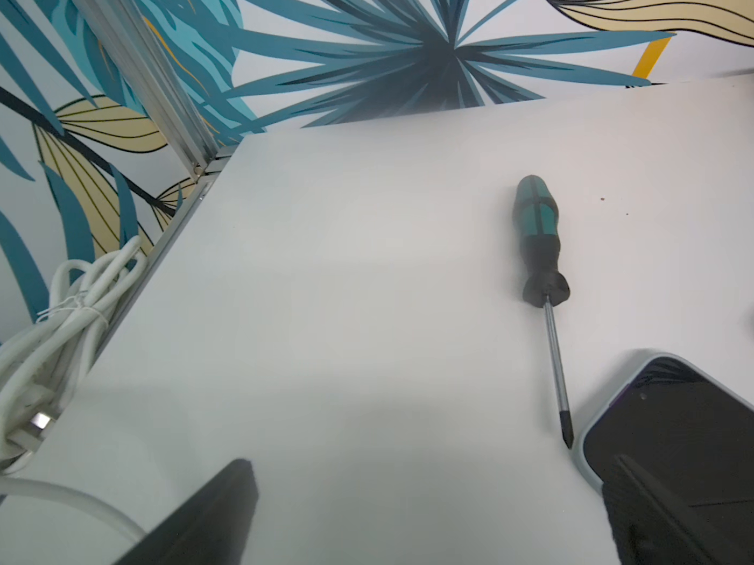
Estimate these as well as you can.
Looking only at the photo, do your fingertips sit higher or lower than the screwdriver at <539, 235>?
lower

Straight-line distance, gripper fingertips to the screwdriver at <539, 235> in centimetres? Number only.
15.8

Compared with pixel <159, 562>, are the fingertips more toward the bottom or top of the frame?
top

